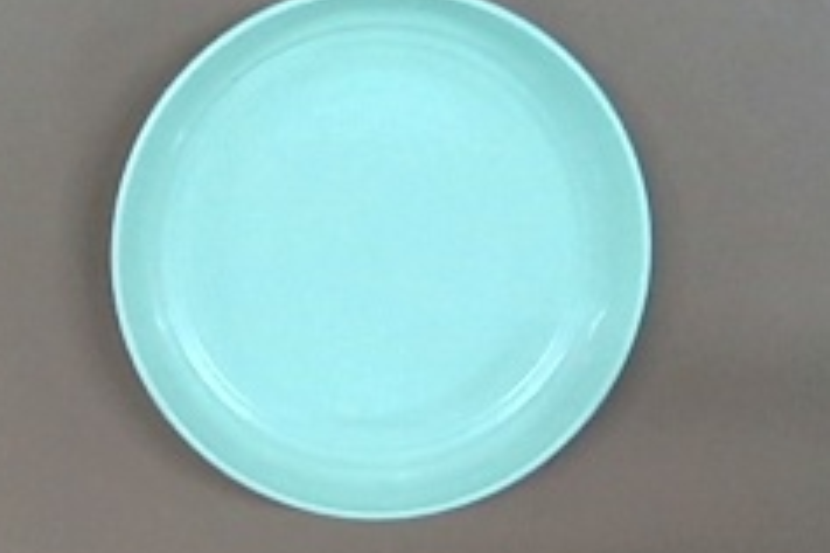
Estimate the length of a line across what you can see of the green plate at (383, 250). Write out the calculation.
Actual size ≈ 19.8 cm
Edge pixels: (113, 252), (653, 252)
Size in pixels = 653 − 113 = 540 px
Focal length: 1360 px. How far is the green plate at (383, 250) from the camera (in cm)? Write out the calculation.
Distance from the camera = focal length × actual size ÷ size in pixels = 1360 × 19.8 ÷ 540 = 49.9 cm
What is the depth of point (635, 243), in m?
0.497
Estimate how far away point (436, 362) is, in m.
0.530
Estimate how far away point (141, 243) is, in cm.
50.2
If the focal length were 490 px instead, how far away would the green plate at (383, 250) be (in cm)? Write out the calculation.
Distance from the camera = focal length × actual size ÷ size in pixels = 490 × 19.8 ÷ 540 = 18.0 cm
